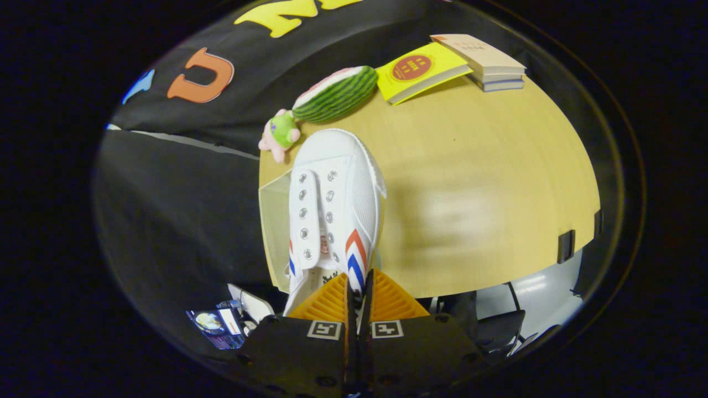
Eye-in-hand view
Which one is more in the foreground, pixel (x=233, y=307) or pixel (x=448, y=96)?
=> pixel (x=448, y=96)
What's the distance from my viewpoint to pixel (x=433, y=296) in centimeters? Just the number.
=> 31.6
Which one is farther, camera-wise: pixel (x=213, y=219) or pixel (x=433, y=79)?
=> pixel (x=213, y=219)
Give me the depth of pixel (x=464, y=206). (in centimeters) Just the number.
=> 32.8
